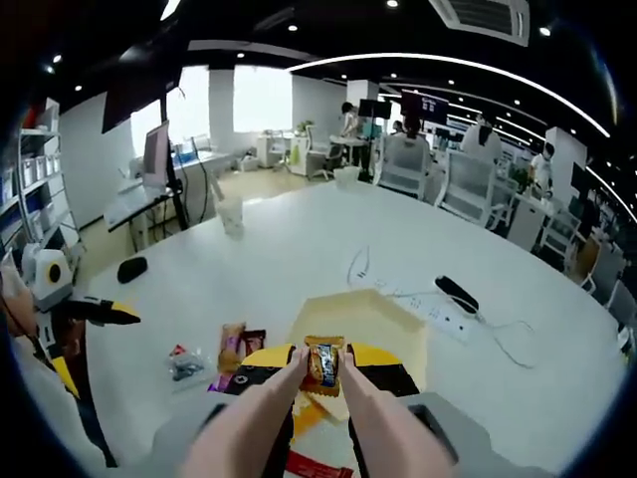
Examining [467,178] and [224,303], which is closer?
[224,303]

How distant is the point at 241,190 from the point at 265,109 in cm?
251.6

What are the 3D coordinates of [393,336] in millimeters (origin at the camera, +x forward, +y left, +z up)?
(296, -111, -140)

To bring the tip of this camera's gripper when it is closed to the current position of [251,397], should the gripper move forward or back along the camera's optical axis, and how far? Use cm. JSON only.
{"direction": "back", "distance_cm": 7.6}

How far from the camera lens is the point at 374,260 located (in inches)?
18.71

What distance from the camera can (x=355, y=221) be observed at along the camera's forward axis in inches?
25.10

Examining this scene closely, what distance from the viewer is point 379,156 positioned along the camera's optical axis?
190.2 centimetres

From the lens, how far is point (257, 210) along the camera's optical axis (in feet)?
2.24

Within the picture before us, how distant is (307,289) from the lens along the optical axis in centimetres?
39.0

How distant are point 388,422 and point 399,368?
3.6cm

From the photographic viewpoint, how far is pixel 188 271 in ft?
1.33

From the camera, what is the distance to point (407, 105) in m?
1.96

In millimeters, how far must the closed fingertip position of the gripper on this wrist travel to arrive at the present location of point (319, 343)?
16

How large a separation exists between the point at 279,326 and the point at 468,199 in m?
1.69

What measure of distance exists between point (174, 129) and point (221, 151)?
122.9cm

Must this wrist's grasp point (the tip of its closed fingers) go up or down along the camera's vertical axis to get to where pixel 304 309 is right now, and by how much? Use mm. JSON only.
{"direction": "down", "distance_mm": 40}

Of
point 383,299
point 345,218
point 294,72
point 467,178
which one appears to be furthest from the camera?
point 294,72

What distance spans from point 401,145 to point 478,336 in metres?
1.79

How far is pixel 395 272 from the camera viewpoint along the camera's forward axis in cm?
44.2

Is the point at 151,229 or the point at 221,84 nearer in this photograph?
the point at 151,229

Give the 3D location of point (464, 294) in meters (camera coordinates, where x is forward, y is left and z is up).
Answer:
(0.363, -0.298, -0.100)

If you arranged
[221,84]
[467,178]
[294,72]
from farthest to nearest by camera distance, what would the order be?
[294,72] → [221,84] → [467,178]

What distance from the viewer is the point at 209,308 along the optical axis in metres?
0.33

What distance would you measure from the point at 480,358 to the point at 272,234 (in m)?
0.56

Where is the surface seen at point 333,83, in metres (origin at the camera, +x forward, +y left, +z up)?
(4.763, -0.327, 4.768)

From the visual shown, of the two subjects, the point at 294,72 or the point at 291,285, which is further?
the point at 294,72

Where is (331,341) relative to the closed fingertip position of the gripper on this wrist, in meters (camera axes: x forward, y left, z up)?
(0.004, 0.005, -0.008)
